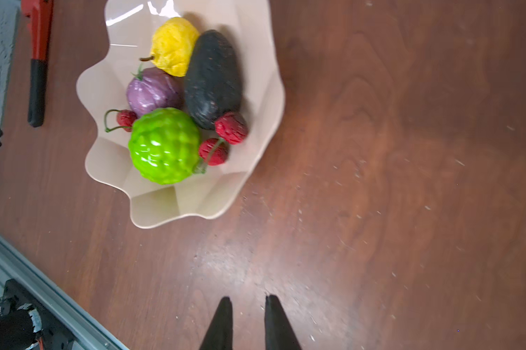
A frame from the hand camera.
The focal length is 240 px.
<question>In photo terms, if a rope tied to the bumpy green ball at (165, 132) is pulled leftwards, does the bumpy green ball at (165, 132) move away from the centre or toward the centre?</question>
<answer>away from the centre</answer>
<question>If you covered the right half of this photo with your hand, would most of the bumpy green ball at (165, 132) still be visible?</question>
<answer>yes</answer>
